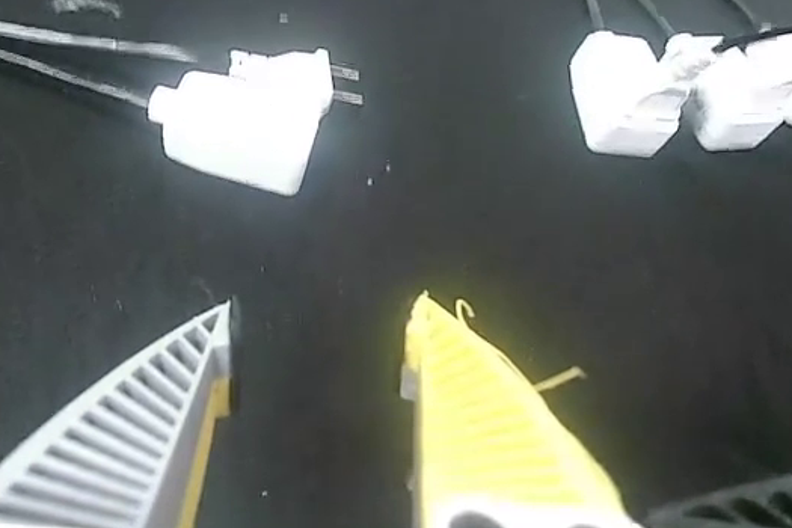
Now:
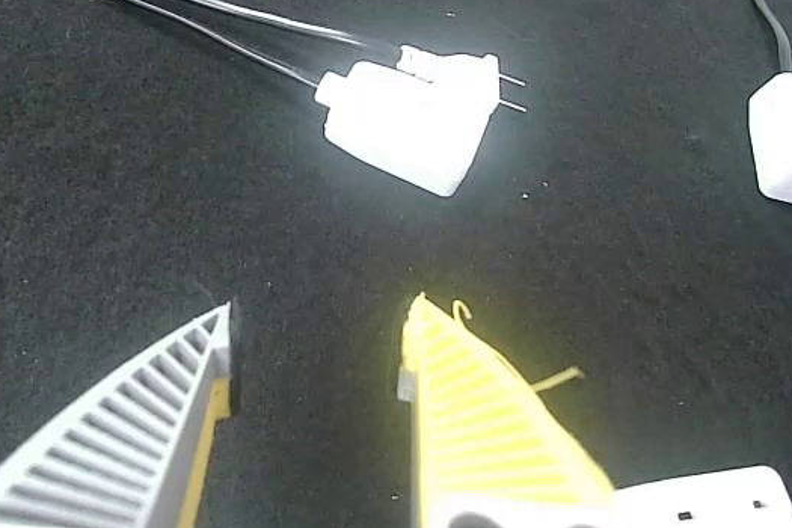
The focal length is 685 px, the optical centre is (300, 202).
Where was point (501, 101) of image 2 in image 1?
[335, 92]
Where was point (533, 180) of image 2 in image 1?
[375, 166]
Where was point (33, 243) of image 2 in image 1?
out of view
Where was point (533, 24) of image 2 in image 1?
[362, 18]
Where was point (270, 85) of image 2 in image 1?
[102, 109]
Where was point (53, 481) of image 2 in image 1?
on the gripper
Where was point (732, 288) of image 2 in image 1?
[569, 237]
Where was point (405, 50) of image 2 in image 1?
[234, 56]
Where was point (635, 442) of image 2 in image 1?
hidden
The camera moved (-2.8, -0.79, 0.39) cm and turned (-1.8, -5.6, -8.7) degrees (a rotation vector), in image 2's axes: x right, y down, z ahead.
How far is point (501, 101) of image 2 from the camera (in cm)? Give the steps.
Match in image 1: (335, 92)
Lens distortion: small
With the camera's turn undone = (335, 92) rotated by (1.8, 5.6, 8.7) degrees = (421, 80)
Parallax in x = 421 - 501 = -80 px
Pixels from centre = 421 - 300 = 121 px
Depth = (focal length * move right - pixels from centre * move ahead) / parallax = (685 * (-2.8) - 121 * 0.39) / (-80) = (-1918 - 47.19) / (-80) = -1965.19 / (-80) = 24.6 cm
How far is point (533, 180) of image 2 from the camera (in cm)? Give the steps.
Match in image 1: (375, 166)
Lens distortion: small
With the camera's turn undone = (375, 166) rotated by (1.8, 5.6, 8.7) degrees = (450, 161)
Parallax in x = 450 - 533 = -83 px
Pixels from centre = 450 - 300 = 150 px
Depth = (focal length * move right - pixels from centre * move ahead) / parallax = (685 * (-2.8) - 150 * 0.39) / (-83) = (-1918 - 58.5) / (-83) = -1976.5 / (-83) = 23.8 cm
